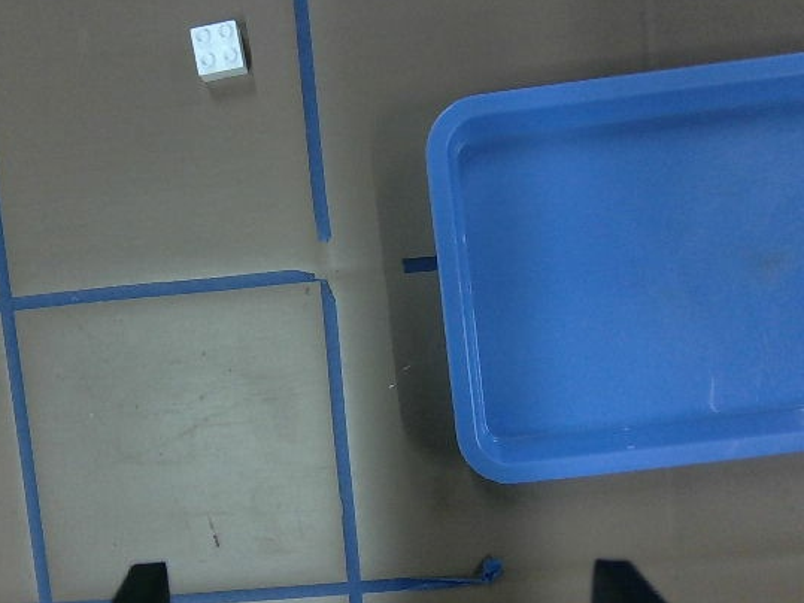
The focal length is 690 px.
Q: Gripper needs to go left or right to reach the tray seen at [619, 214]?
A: Right.
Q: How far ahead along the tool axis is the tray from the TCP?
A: Around 0.344m.
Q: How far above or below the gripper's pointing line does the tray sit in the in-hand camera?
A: Up: 0.098m.
